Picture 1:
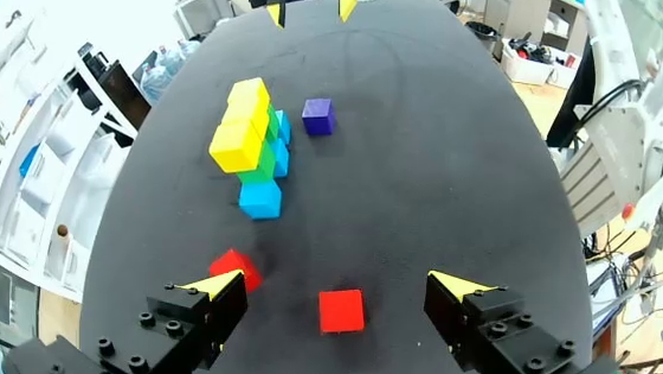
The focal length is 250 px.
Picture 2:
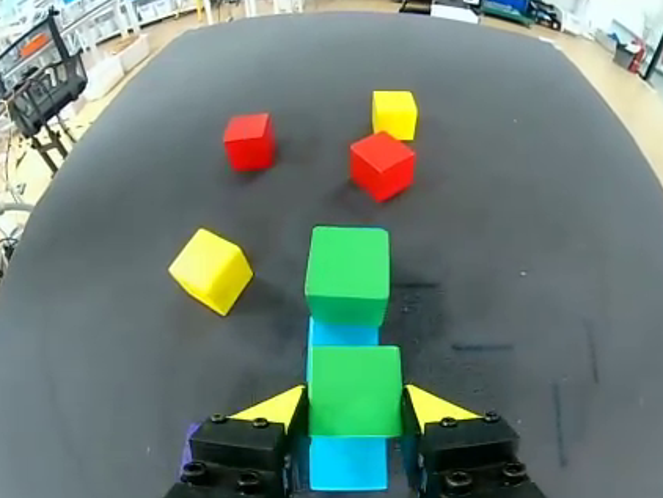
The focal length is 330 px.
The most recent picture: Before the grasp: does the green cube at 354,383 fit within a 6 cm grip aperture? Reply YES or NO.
YES
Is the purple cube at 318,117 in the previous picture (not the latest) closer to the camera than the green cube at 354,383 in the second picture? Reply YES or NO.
NO
